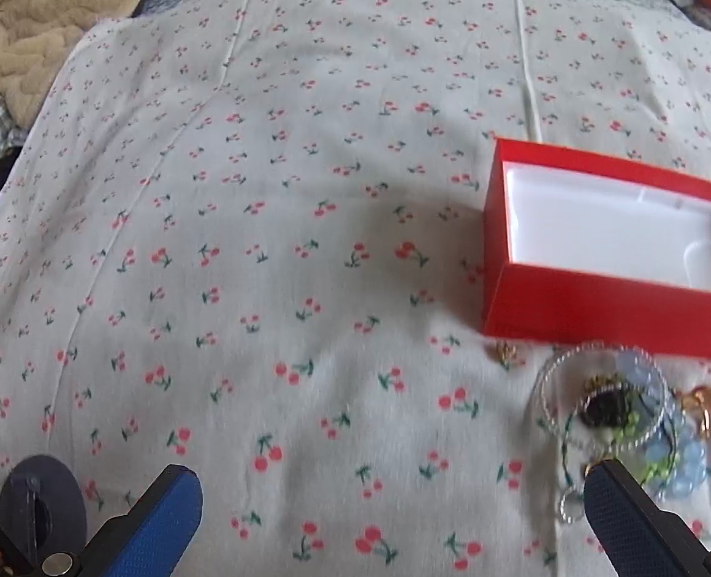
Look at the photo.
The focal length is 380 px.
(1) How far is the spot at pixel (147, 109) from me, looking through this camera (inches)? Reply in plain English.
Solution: Somewhere near 16.7 in.
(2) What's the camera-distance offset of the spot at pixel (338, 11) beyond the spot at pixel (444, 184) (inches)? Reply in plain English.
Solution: The spot at pixel (338, 11) is 5.5 in farther back.
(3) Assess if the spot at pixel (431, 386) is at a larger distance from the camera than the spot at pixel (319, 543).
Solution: yes
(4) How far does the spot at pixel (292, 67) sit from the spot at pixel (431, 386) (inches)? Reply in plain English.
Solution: Roughly 13.5 in in a straight line.
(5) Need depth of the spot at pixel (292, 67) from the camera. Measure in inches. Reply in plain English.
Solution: Its depth is about 15.8 in.
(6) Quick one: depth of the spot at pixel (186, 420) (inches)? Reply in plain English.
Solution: Roughly 8.3 in from the viewpoint.
